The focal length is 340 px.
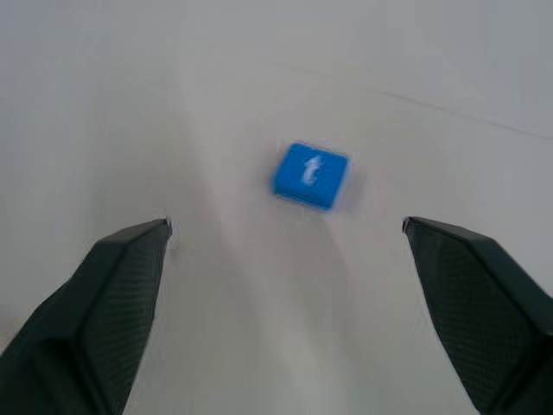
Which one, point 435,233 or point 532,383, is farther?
point 435,233

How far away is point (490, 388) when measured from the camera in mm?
65

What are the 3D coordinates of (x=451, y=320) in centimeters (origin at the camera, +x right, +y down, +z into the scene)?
(4.1, 2.6, 7.7)

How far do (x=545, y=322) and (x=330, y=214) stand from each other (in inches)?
4.69

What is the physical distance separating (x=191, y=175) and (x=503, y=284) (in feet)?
0.513

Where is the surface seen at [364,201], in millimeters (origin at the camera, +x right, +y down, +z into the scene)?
(47, -3, 174)

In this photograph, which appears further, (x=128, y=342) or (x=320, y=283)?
(x=320, y=283)

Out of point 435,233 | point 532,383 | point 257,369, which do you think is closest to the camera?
point 532,383

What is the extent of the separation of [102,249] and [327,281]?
0.103 m

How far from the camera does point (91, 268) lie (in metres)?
0.066

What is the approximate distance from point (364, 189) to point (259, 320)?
0.280ft

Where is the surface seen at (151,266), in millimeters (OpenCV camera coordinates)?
(-30, 15, 85)

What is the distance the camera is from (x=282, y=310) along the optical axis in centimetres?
14.5

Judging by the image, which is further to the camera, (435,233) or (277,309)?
(277,309)

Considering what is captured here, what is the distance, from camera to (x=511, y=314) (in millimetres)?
59

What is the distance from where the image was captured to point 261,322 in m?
0.142

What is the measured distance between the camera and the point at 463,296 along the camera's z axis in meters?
0.072

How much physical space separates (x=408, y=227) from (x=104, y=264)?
0.264ft

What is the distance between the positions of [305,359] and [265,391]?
2.0cm

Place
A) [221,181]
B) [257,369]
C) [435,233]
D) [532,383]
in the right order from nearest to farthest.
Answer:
1. [532,383]
2. [435,233]
3. [257,369]
4. [221,181]

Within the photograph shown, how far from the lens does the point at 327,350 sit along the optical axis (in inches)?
5.34

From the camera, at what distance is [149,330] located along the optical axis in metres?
0.084

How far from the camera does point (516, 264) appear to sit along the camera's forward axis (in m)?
0.068
